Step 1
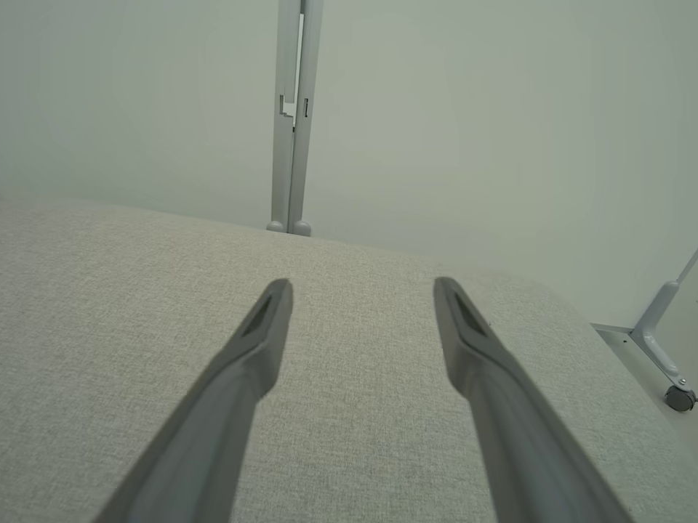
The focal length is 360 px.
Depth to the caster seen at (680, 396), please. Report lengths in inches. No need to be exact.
Looks like 31 in.
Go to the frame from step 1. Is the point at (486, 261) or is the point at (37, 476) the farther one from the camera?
The point at (486, 261) is the more distant one.
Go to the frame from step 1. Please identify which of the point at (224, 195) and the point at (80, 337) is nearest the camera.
Looks like the point at (80, 337).
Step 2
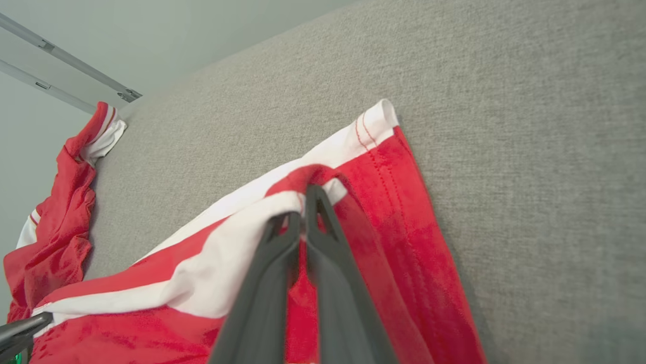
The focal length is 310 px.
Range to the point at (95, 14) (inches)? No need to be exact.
It's 26 in away.
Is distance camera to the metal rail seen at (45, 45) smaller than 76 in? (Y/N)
Y
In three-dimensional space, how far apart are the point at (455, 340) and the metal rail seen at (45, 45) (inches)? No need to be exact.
approx 45 in
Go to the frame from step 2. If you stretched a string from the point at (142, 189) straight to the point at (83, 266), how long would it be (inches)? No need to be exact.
They're about 5 in apart.
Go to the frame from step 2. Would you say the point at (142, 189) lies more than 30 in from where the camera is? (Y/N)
N
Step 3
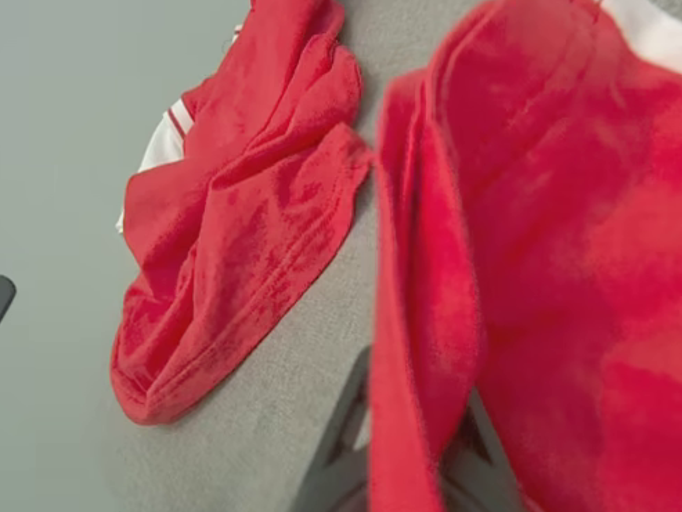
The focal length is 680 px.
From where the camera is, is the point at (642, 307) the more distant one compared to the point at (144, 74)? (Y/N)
N
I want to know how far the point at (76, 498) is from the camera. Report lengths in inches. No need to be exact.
I'd say 35 in.
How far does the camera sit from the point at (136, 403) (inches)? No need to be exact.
The point at (136, 403) sits about 15 in away.
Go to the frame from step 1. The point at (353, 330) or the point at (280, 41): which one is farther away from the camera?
Looks like the point at (280, 41).
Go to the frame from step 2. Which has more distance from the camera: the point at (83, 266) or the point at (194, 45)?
I'd go with the point at (194, 45).
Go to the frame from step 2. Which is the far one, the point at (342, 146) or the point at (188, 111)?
the point at (188, 111)
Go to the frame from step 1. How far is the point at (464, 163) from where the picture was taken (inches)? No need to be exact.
Its depth is about 28 in.
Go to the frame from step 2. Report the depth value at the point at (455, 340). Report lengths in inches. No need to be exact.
Approximately 5 in.
